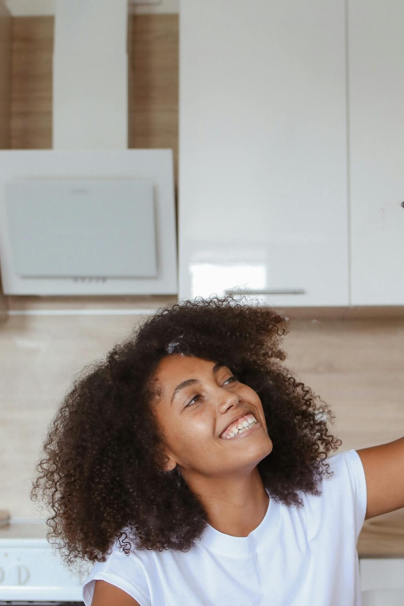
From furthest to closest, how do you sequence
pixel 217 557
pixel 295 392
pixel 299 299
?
1. pixel 299 299
2. pixel 295 392
3. pixel 217 557

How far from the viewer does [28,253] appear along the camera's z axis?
101 inches

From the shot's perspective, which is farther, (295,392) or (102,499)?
(295,392)

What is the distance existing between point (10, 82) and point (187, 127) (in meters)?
0.76

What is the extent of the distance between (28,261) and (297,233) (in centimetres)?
81

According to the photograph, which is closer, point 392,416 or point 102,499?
point 102,499

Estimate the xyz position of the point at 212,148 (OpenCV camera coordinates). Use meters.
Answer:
(0.03, -0.44, 2.46)

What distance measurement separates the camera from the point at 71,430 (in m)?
1.43

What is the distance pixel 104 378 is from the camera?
1460 millimetres

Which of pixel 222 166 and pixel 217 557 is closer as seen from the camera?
pixel 217 557

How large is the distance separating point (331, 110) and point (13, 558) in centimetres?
150

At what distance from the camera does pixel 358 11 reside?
2476 millimetres

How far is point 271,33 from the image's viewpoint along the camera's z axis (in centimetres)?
249

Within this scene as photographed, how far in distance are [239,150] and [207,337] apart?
107 centimetres

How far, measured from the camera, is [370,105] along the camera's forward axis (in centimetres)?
243

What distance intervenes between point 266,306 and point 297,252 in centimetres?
24

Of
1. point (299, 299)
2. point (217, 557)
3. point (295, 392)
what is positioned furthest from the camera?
point (299, 299)

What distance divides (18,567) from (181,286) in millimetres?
874

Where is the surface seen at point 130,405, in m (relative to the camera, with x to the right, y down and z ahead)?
(-0.12, 0.17, 1.41)

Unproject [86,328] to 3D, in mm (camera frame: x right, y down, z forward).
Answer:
(-377, 84, 2789)

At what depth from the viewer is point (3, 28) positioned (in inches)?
111

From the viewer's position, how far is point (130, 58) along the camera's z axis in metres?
2.73

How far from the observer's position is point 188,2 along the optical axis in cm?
253
